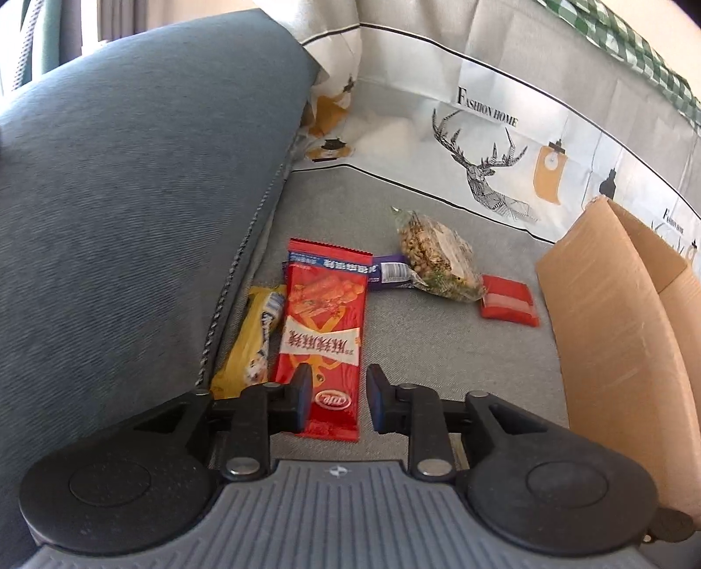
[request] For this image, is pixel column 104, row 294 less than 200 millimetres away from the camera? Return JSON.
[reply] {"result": true}
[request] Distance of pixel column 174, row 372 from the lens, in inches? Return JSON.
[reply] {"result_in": 4.8}
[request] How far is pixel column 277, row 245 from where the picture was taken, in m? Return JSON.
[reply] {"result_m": 0.285}
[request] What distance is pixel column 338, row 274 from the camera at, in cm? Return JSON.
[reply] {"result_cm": 23.9}
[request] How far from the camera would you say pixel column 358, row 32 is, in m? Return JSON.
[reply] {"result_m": 0.327}
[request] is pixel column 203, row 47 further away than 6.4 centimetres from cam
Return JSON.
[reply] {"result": true}
